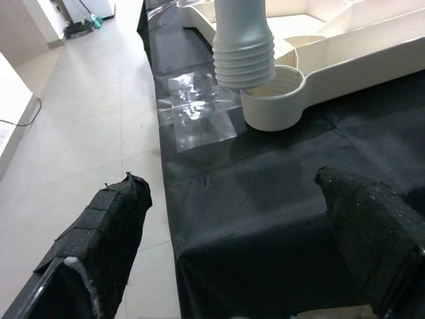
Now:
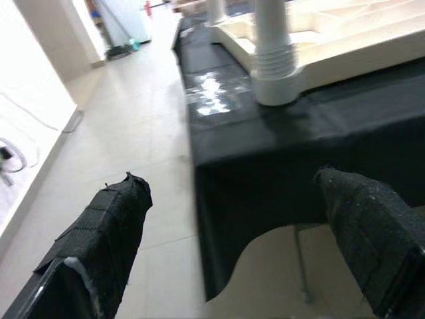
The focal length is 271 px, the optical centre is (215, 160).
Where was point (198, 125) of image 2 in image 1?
[175, 169]
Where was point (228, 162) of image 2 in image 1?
[226, 248]
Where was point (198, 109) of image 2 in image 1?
[173, 137]
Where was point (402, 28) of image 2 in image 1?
out of view
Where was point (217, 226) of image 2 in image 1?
out of view
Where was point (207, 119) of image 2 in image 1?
[187, 156]
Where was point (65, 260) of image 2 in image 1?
on the gripper
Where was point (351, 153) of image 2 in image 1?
hidden
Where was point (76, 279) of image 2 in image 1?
on the gripper
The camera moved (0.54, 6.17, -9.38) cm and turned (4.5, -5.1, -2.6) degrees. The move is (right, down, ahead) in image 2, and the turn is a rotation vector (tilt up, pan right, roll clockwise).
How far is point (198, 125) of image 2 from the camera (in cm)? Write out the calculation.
Same point in image 1: (175, 169)
Lens distortion: small
With the camera's turn undone = (175, 169) rotated by (-4.5, 5.1, 2.6) degrees = (198, 189)
Parallax in y = 189 - 125 = 64 px
Pixels from centre = 189 - 160 = 29 px
Depth = (focal length × move down - pixels from centre × move ahead) / parallax = (271 × 6.17 - 29 × (-9.38)) / 64 = (1672.07 - (-272.02)) / 64 = 1944.09 / 64 = 30.4 cm
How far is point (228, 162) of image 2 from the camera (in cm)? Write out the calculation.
Same point in image 1: (226, 248)
Lens distortion: small
With the camera's turn undone = (226, 248) rotated by (-4.5, 5.1, 2.6) degrees = (246, 274)
Parallax in y = 274 - 162 = 112 px
Pixels from centre = 274 - 160 = 114 px
Depth = (focal length × move down - pixels from centre × move ahead) / parallax = (271 × 6.17 - 114 × (-9.38)) / 112 = (1672.07 - (-1069.32)) / 112 = 2741.39 / 112 = 24.5 cm
